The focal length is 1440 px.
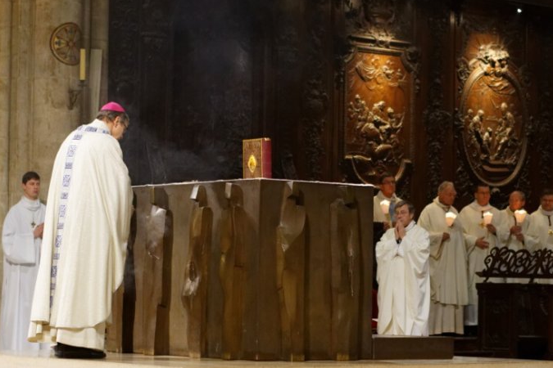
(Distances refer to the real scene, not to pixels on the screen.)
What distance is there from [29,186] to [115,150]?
168 inches

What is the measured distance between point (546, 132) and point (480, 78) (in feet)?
4.29

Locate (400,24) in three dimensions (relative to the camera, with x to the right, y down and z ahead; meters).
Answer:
(1.55, -2.01, 18.09)

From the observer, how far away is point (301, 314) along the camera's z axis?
29.4 feet

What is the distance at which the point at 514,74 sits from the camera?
19.1 m

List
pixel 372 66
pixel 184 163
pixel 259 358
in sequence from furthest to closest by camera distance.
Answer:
pixel 372 66 → pixel 184 163 → pixel 259 358

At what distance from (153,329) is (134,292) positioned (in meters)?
0.42

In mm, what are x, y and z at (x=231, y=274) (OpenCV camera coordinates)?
(-280, 564, 8980)

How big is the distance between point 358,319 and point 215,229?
109 centimetres

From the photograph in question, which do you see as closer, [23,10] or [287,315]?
[287,315]

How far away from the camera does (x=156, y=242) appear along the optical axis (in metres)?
9.64

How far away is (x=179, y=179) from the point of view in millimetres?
15020

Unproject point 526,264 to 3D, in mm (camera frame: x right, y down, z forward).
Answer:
(2754, 888, 15792)

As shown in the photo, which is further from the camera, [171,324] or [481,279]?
[481,279]

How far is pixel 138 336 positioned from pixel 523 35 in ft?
35.7

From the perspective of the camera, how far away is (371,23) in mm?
17791

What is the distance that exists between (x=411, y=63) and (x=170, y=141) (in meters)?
4.12

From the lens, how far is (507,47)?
1912cm

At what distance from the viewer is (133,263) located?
10025mm

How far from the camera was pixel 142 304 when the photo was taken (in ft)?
32.2

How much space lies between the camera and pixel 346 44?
1748cm

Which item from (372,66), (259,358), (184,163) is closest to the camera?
(259,358)

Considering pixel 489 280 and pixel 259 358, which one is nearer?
pixel 259 358
